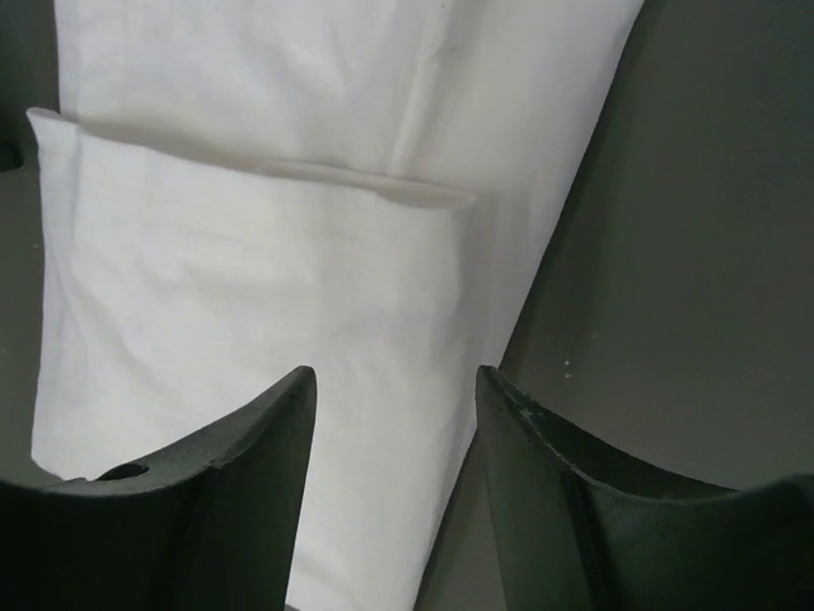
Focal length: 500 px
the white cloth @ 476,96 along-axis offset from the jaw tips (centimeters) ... 8.7
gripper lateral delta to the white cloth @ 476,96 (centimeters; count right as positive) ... 2.8
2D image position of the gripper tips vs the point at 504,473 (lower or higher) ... higher
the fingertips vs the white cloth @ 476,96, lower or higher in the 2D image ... lower
